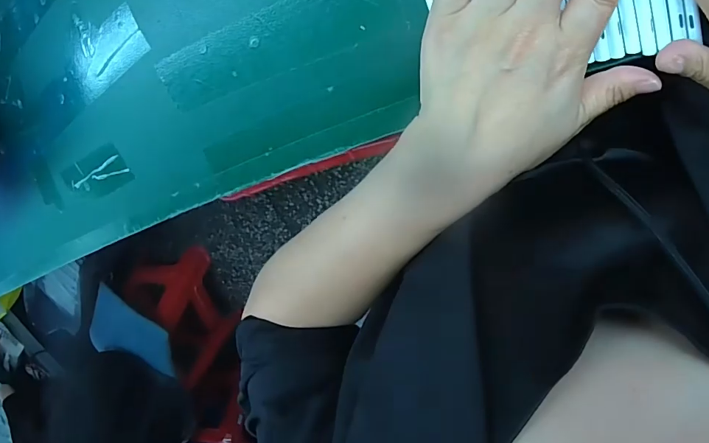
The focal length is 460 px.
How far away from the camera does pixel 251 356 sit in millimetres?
316

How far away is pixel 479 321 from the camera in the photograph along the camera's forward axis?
198 mm

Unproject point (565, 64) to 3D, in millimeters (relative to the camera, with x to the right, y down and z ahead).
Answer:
(102, -78, 198)

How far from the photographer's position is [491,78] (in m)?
0.206

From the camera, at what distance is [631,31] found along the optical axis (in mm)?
200

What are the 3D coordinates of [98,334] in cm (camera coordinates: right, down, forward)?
(-90.8, 39.1, 136.2)

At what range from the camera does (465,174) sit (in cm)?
22.8

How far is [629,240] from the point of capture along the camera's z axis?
0.619 ft

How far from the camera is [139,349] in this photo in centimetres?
126.3

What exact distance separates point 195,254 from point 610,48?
1.693 meters

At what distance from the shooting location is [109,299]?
1.340 meters

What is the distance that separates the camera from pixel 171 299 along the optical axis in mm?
1523

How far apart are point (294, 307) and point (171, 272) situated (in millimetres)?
1494

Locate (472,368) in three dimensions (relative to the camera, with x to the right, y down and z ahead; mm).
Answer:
(48, 63, 182)

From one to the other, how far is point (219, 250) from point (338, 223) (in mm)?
1361

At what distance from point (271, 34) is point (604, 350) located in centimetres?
24.9
